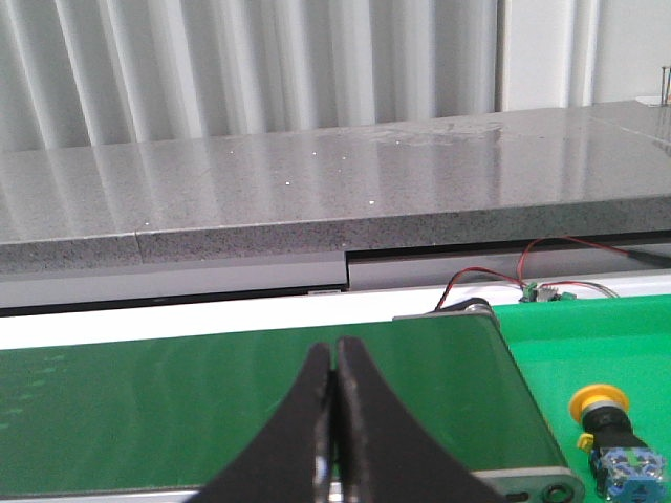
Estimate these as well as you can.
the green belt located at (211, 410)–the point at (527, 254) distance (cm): 40.5
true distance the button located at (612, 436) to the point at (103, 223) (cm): 54.7
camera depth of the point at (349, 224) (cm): 55.9
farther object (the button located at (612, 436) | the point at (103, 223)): point at (103, 223)
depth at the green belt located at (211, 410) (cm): 32.4
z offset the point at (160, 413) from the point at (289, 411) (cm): 24.2
